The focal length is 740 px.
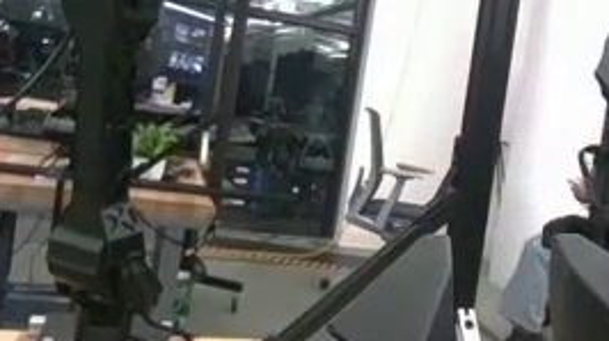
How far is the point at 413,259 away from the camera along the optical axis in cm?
9.5

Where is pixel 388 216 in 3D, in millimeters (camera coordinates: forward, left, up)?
(4062, -468, -250)

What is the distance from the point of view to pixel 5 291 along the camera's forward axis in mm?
2813

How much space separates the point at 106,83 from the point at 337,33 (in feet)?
12.25

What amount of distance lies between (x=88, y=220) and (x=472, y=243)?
0.38 meters

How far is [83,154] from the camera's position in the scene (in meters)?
0.71

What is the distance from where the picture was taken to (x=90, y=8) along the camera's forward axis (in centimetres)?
66.7

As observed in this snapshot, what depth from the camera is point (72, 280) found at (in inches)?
29.03

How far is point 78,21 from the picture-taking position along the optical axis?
67.5 cm

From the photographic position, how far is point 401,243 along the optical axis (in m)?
0.79

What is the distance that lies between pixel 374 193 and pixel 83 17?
136.43 inches

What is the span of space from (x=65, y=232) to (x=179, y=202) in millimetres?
1289

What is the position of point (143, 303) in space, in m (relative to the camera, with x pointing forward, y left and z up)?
(0.758, 0.151, -0.128)

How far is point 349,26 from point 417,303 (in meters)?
4.33

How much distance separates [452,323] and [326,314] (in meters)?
0.70

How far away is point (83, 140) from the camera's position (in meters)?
0.70

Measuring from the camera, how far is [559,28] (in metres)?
3.61

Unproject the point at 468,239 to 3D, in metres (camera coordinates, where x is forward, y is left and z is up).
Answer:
(0.791, -0.178, -0.075)
